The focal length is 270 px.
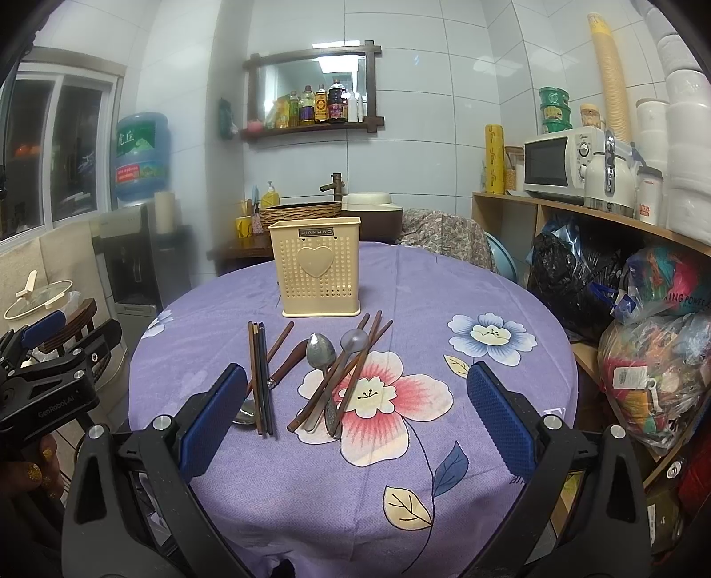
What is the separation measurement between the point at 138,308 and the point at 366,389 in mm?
1127

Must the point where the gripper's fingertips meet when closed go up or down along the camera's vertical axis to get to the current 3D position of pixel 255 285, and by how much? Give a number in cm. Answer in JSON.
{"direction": "up", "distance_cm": 3.9}

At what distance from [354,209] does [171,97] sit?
3.546 ft

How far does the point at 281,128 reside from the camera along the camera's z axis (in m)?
1.195

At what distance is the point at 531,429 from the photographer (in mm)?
61

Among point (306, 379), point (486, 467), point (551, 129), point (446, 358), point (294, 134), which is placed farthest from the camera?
point (294, 134)

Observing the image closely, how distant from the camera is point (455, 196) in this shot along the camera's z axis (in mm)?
1392

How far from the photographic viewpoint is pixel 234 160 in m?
1.242

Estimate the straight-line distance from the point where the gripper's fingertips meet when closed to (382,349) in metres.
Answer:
0.239

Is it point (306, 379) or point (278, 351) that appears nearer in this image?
point (306, 379)

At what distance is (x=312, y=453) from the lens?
20.5cm

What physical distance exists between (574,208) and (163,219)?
1411mm

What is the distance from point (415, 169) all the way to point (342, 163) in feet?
1.276

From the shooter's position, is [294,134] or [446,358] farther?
[294,134]

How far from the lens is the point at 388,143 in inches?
51.36

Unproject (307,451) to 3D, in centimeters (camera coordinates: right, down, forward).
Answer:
(-4.3, 14.6, 20.8)

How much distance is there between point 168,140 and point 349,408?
1.326 meters

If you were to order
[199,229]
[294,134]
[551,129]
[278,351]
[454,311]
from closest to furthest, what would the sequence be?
[278,351]
[454,311]
[551,129]
[199,229]
[294,134]

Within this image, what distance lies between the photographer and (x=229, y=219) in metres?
1.251

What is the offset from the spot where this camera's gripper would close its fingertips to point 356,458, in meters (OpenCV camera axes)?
(-0.001, 0.110, 0.071)

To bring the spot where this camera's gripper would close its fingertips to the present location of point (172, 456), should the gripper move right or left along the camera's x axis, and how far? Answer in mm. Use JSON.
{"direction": "left", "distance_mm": 50}

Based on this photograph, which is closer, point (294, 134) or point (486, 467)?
point (486, 467)

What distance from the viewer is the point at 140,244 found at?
0.816 meters

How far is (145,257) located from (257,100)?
103.5cm

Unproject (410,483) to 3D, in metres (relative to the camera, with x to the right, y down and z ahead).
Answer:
(0.042, 0.155, 0.171)

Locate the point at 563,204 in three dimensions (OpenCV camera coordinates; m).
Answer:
(0.634, -0.253, 0.632)

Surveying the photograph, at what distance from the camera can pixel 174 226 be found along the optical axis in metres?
0.902
